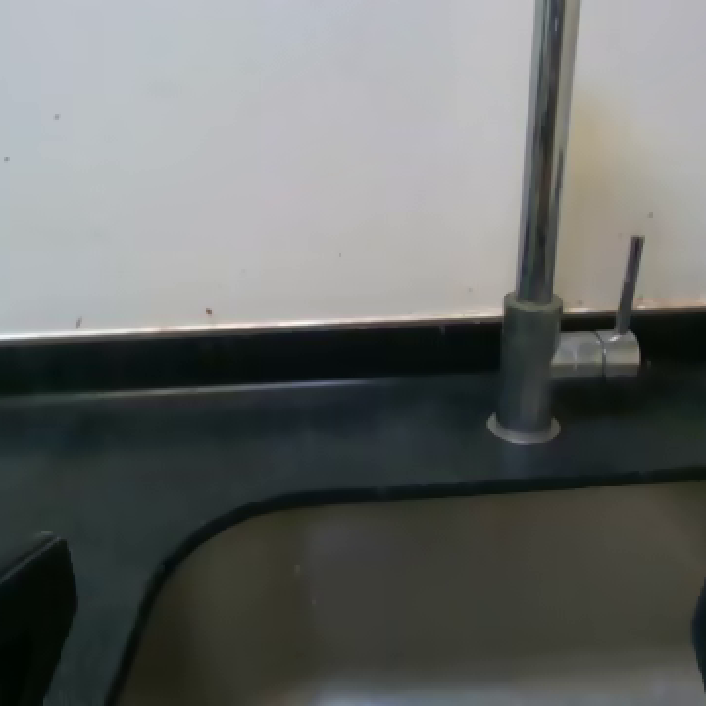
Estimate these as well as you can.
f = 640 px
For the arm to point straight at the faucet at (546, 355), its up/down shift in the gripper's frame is 0.111 metres down.
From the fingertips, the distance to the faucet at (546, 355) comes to 0.321 metres.
